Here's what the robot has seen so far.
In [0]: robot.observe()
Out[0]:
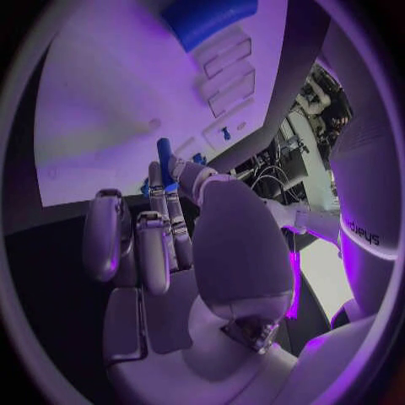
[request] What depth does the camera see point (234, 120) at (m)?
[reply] 0.200 meters
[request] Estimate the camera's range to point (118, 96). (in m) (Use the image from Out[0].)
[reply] 0.072 meters
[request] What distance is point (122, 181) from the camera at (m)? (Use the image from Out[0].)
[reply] 0.192 meters
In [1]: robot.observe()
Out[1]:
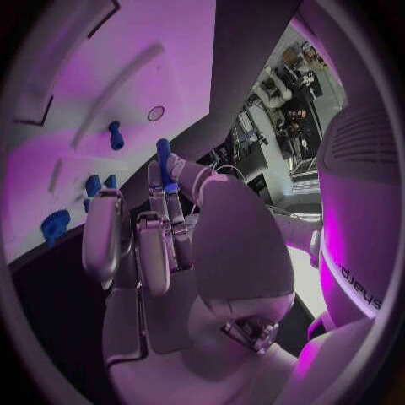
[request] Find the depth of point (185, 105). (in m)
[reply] 0.144 meters
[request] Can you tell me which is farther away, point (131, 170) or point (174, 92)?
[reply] point (131, 170)
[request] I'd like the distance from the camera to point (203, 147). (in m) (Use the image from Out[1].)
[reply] 0.443 meters
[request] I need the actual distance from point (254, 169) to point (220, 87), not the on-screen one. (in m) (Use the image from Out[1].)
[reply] 1.421 meters
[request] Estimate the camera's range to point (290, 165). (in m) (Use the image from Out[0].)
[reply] 1.202 meters
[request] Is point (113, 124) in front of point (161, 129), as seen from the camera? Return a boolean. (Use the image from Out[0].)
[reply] true
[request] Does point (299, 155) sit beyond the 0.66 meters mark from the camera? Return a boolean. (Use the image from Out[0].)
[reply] true
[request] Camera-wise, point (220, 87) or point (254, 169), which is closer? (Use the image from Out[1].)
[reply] point (220, 87)
